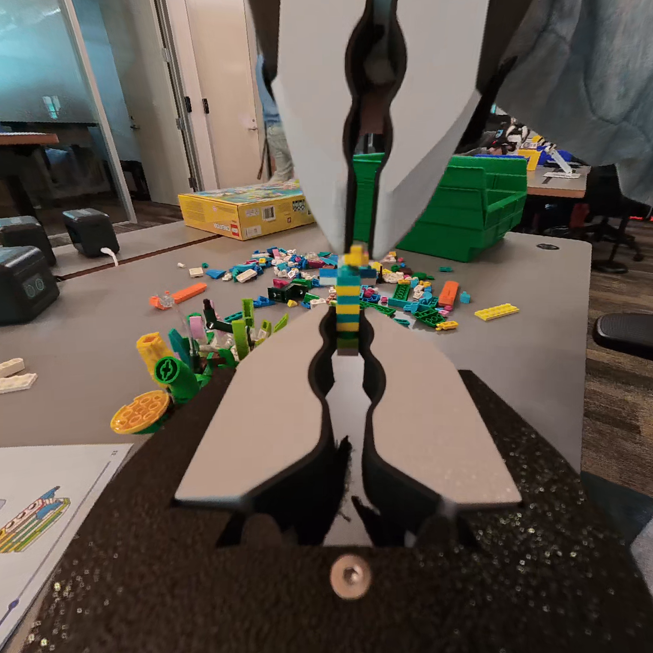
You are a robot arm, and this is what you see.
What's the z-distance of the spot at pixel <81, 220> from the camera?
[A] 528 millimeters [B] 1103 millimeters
[A]
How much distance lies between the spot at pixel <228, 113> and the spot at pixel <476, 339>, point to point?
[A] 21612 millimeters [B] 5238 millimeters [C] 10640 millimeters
[B]
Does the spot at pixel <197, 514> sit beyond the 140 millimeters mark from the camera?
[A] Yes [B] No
[B]
